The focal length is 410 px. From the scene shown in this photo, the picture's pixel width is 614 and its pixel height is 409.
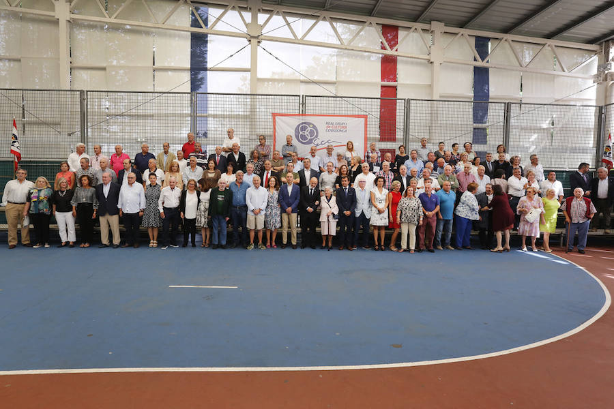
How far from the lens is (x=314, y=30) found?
1548cm

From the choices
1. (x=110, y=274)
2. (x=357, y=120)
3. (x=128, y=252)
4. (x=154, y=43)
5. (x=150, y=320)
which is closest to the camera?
(x=150, y=320)

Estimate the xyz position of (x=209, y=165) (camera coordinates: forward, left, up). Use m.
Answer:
(9.77, 2.33, 0.94)

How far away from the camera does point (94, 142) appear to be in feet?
37.9

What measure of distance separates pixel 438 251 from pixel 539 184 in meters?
3.62

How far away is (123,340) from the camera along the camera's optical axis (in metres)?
4.27

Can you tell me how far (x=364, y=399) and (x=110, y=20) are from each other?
1513 centimetres

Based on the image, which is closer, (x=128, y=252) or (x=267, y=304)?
(x=267, y=304)

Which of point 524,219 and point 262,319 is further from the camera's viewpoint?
point 524,219

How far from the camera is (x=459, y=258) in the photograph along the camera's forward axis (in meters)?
8.90

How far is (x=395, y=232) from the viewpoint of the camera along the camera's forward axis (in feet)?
31.8

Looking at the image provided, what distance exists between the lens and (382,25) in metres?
15.9

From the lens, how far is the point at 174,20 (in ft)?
48.5

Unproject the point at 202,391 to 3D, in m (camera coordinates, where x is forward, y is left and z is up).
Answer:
(3.31, 0.85, -1.52)

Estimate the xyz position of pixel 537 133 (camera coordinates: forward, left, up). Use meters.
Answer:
(15.25, -8.65, 2.67)

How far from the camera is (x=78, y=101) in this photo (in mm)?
12883

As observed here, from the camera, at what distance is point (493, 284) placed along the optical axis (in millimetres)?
6766

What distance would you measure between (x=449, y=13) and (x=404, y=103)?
5687mm

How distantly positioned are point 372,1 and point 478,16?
408 cm

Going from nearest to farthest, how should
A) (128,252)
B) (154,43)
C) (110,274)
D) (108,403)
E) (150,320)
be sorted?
(108,403) < (150,320) < (110,274) < (128,252) < (154,43)

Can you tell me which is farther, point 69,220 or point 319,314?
point 69,220

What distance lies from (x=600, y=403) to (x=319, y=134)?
8.67 meters

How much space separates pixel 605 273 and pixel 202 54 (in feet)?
44.9
